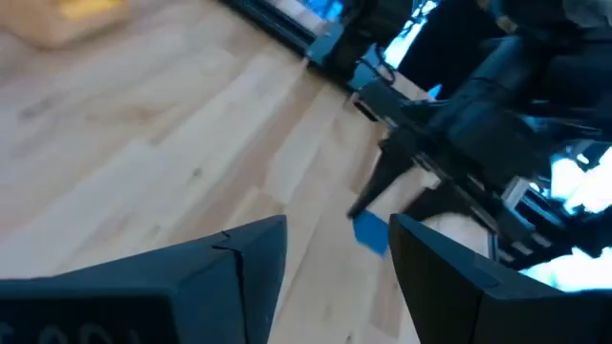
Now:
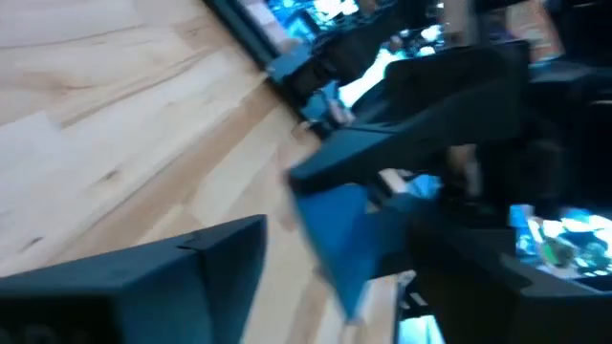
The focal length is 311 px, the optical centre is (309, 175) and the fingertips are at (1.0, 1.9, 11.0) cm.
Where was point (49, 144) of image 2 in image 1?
[148, 158]
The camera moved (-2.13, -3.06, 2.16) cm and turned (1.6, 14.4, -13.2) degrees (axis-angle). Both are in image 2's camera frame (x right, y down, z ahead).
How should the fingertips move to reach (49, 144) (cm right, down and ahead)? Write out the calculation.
Match in image 1: (148, 158)
Lens distortion: small
Corrected for the turn = (148, 158) rotated by (-1.6, -14.4, 13.2) degrees = (42, 111)
Disparity in y = 111 - 144 = -33 px
Pixels from centre = 111 - 175 = -64 px
Depth = (focal length * move down - pixels from centre * move ahead) / disparity = (311 * (-3.06) - (-64) * 2.16) / (-33) = (-951.66 - (-138.24)) / (-33) = -813.42 / (-33) = 24.6 cm
Right of the camera ~ -20.8 cm
Down from the camera ~ -2.5 cm
From the fingertips = (right, down, depth) - fingertips = (-20.8, -2.5, 24.6) - (1.0, 1.9, 11.0) = (-21.8, -4.4, 13.6) cm
Between the fingers? no
